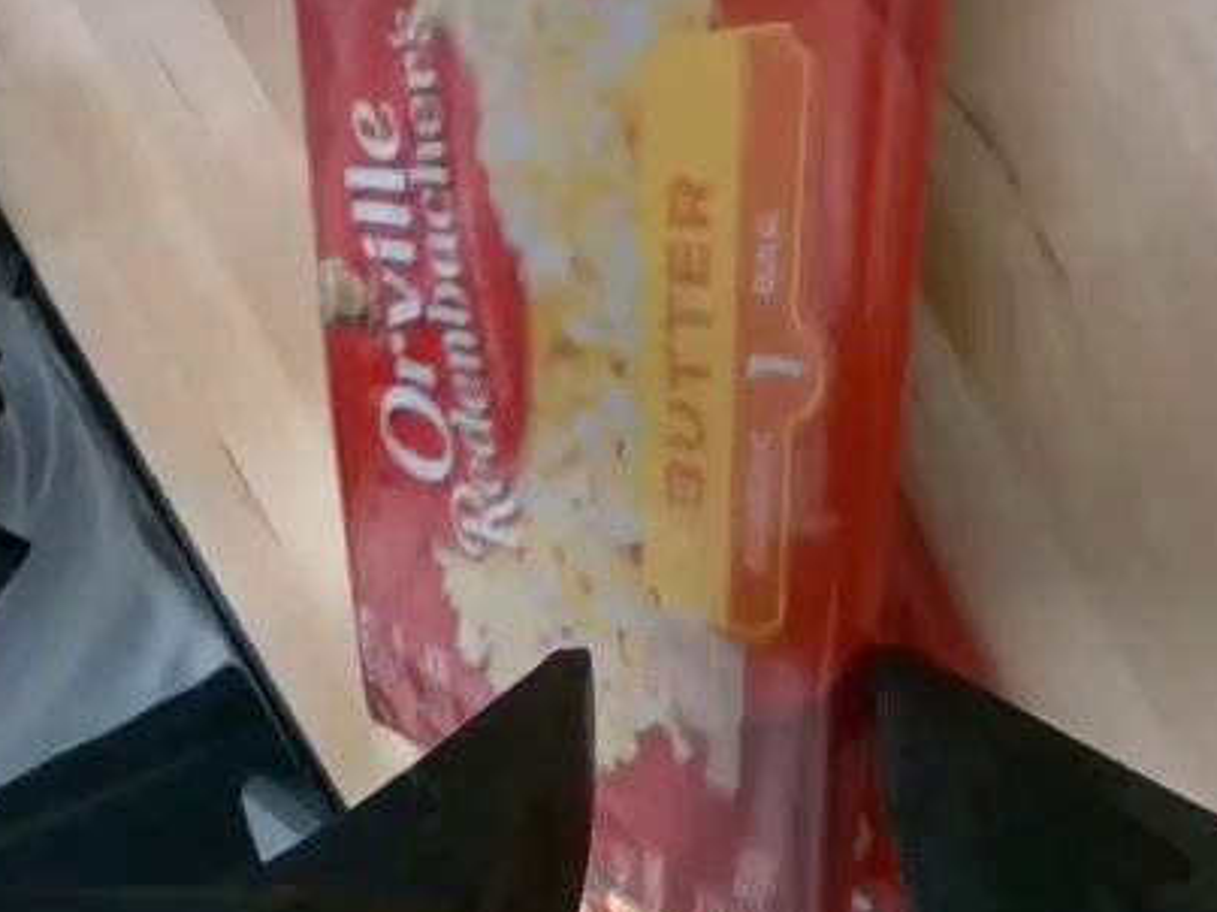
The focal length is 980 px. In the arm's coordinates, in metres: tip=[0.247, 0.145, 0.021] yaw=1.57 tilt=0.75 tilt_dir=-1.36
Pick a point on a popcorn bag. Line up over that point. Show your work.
Popcorn bag: at (620, 137)
Spot straight below the gripper: (745, 682)
Gap right in the picture ≈ -0.025 m
Gap up in the picture ≈ 0.055 m
Picture right, in the arm's axes = (cos(yaw), sin(yaw)) = (cos(1.57), sin(1.57)) = (0.001, 1.000)
Picture up, in the arm's axes = (-sin(yaw), cos(yaw)) = (-1.000, 0.001)
Move = gap right · picture right + gap up · picture up = -0.025 · (0.001, 1.000) + 0.055 · (-1.000, 0.001) = (-0.055, -0.025) m
Goal = tip + move = (0.247, 0.145) + (-0.055, -0.025) = (0.192, 0.120) m
Length of the move = √((-0.055)² + (-0.025)²) = 0.060 m
Lined up before the move (within 0.02 m)? 0.060 ≥ 0.02, so no
